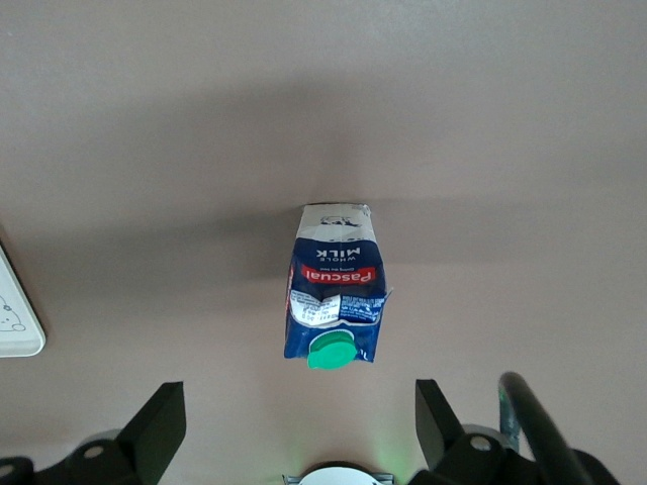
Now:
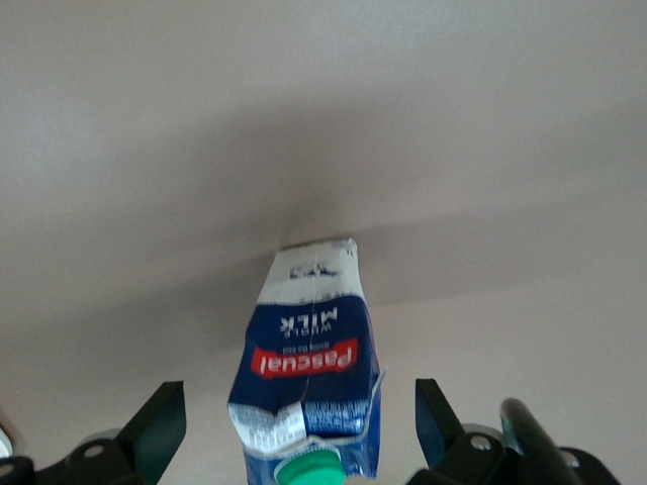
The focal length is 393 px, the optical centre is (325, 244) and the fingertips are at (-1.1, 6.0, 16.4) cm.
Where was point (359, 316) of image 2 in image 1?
[376, 255]
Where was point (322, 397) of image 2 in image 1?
[353, 294]
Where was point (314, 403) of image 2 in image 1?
[348, 297]
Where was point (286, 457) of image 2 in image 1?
[324, 329]
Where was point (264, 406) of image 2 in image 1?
[314, 295]
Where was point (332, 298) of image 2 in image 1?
[355, 240]
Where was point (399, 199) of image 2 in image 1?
[411, 179]
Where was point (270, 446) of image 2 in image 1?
[315, 321]
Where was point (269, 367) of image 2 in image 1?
[312, 276]
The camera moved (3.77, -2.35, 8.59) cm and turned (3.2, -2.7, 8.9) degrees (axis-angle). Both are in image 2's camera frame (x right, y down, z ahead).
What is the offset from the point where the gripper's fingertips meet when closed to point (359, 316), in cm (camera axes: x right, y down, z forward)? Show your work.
In image 1: (376, 255)
Lens distortion: small
Corrected for the turn = (376, 255) rotated by (-3.2, 2.7, -8.9) degrees = (398, 268)
Shift in y = 268 − 316 = -48 px
Pixels from centre = 268 − 244 = 24 px
Depth = (focal length × move down − pixels from centre × move ahead) ÷ shift = (393 × (-2.35) − 24 × 8.59) ÷ (-48) = (-923.55 − 206.16) ÷ (-48) = -1129.71 ÷ (-48) = 23.5 cm
Right of the camera = (x − centre x) × depth ÷ focal length = (359 − 325) × 23.5 ÷ 393 = 2.0 cm
Down from the camera = (y − centre y) × depth ÷ focal length = (316 − 244) × 23.5 ÷ 393 = 4.3 cm
Offset = (right, down, depth) − fingertips = (2.0, 4.3, 23.5) − (-1.1, 6.0, 16.4) = (3.1, -1.7, 7.1) cm
If I closed now, would that point be between the fingertips? no
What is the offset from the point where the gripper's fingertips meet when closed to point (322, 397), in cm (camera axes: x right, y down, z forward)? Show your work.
In image 1: (353, 294)
Lens distortion: small
Corrected for the turn = (353, 294) rotated by (-3.2, 2.7, -8.9) degrees = (381, 310)
Shift in y = 310 − 397 = -87 px
Pixels from centre = 310 − 244 = 66 px
Depth = (focal length × move down − pixels from centre × move ahead) ÷ shift = (393 × (-2.35) − 66 × 8.59) ÷ (-87) = (-923.55 − 566.94) ÷ (-87) = -1490.49 ÷ (-87) = 17.1 cm
Right of the camera = (x − centre x) × depth ÷ focal length = (322 − 325) × 17.1 ÷ 393 = -0.1 cm
Down from the camera = (y − centre y) × depth ÷ focal length = (397 − 244) × 17.1 ÷ 393 = 6.7 cm
Offset = (right, down, depth) − fingertips = (-0.1, 6.7, 17.1) − (-1.1, 6.0, 16.4) = (1.0, 0.7, 0.7) cm
If I closed now, would that point be between the fingertips? maybe
